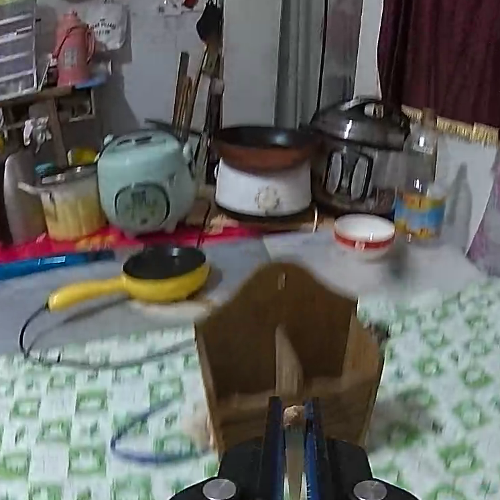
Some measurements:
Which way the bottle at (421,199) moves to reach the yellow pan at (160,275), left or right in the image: left.
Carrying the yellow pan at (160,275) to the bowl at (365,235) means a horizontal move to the right in the frame.
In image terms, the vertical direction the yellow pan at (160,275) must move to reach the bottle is up.
